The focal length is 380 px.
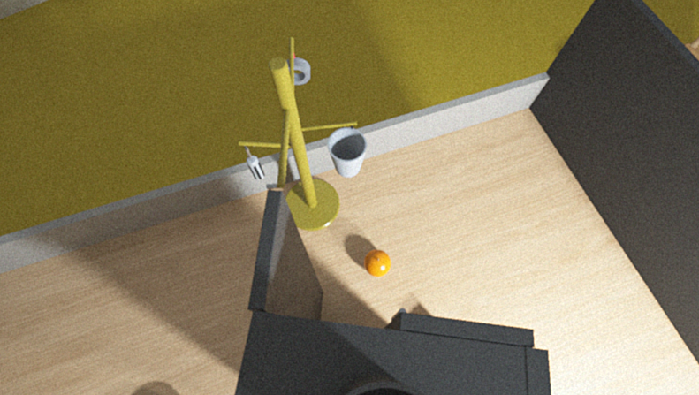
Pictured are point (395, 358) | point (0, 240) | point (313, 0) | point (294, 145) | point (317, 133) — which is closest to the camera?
point (395, 358)

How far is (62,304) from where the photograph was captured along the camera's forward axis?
0.878m

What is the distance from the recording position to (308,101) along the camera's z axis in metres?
2.070

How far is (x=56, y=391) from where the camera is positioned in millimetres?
806

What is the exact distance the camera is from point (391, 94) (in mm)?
2086

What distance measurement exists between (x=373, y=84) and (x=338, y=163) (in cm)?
158.5

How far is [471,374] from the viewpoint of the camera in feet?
0.957

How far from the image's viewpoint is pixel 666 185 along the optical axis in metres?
0.761

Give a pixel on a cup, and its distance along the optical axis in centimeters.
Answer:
(347, 149), 70.3 centimeters

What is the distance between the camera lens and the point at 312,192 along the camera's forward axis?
877 mm

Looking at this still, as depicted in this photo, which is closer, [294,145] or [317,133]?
[294,145]

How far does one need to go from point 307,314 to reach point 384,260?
0.301 meters

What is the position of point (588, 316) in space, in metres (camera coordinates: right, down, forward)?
(0.550, 0.275, 0.862)

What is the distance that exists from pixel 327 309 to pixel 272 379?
0.592m

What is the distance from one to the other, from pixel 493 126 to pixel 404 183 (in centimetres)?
32.0

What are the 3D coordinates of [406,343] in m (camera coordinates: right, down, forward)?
(0.046, 0.117, 0.301)

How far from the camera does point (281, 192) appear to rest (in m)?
0.354

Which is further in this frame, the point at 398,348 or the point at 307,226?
the point at 307,226

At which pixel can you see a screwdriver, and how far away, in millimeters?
(254, 166), 756 millimeters
